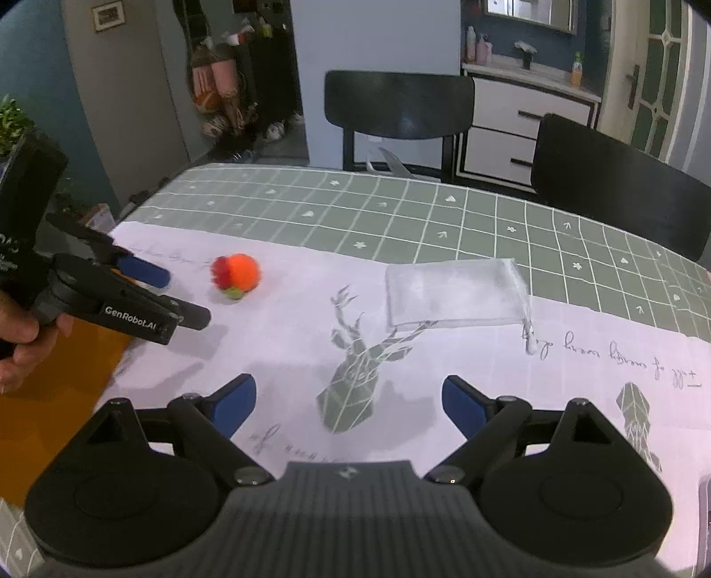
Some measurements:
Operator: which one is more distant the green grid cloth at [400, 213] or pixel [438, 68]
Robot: Pixel [438, 68] is the more distant one.
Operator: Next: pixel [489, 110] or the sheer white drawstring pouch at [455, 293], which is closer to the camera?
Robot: The sheer white drawstring pouch at [455, 293] is closest.
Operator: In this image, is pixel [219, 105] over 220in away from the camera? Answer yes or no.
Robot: no
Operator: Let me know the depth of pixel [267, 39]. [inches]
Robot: Close to 91.0in.
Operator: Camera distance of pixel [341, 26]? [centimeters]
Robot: I'd say 133.7cm.
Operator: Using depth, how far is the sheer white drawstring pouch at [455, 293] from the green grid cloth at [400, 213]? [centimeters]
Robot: Looks like 16.0cm.
